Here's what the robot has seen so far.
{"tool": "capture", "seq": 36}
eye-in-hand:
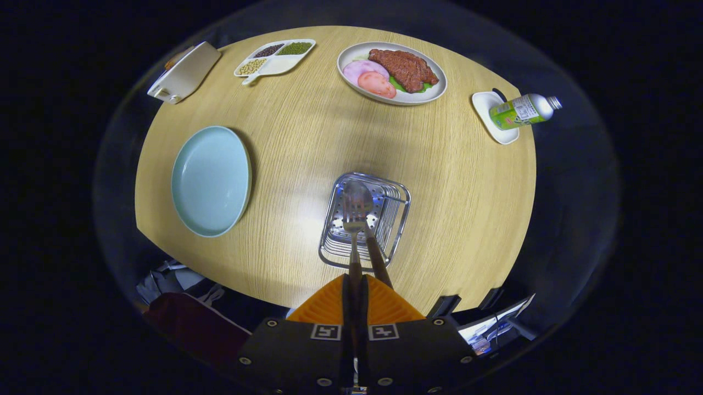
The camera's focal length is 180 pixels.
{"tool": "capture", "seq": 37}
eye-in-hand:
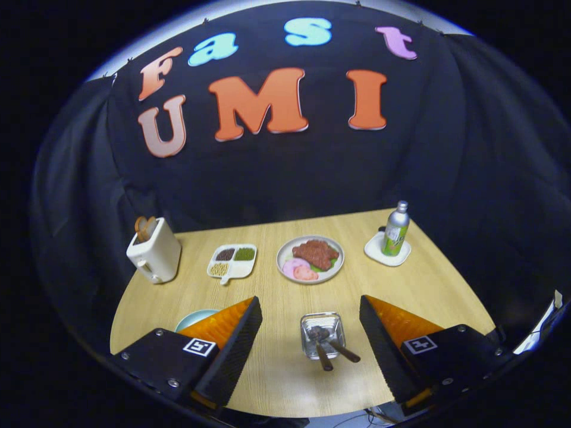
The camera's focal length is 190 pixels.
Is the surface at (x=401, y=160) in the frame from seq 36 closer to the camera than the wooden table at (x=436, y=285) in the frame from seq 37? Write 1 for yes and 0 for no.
1

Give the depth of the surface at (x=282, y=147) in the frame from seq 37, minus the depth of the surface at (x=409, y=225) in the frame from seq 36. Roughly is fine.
434 mm

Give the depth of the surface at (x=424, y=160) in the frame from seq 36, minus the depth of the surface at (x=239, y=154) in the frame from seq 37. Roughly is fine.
-463 mm

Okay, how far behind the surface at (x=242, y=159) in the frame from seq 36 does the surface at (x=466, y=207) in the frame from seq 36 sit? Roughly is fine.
38 mm

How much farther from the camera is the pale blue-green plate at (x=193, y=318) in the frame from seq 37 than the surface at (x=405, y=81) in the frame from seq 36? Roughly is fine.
160 mm

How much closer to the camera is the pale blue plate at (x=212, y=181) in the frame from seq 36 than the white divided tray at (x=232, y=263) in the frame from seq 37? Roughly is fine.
334 mm

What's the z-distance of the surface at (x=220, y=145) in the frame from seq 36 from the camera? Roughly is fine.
229 mm

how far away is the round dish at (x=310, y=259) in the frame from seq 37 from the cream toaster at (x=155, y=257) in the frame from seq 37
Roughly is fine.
474 mm

